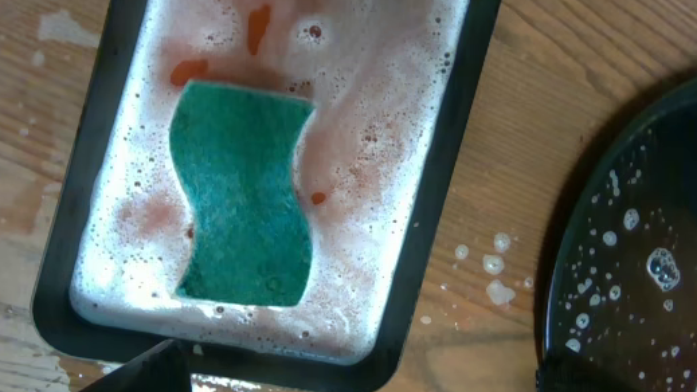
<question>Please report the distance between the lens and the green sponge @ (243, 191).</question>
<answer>around 0.228m</answer>
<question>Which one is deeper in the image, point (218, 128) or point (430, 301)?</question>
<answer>point (430, 301)</answer>
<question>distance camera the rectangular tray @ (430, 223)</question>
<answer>around 0.262m</answer>
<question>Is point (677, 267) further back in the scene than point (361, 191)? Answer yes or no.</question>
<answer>yes</answer>
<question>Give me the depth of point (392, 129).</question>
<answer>around 0.267m</answer>
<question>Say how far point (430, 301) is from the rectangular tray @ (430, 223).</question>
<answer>around 0.061m</answer>
